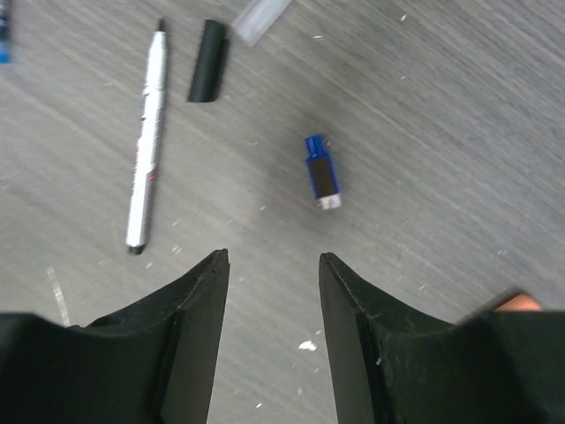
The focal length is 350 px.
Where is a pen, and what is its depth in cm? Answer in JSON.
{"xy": [154, 92], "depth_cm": 18.6}
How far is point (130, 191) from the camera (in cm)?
21.2
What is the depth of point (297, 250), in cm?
21.0
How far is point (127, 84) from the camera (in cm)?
19.4
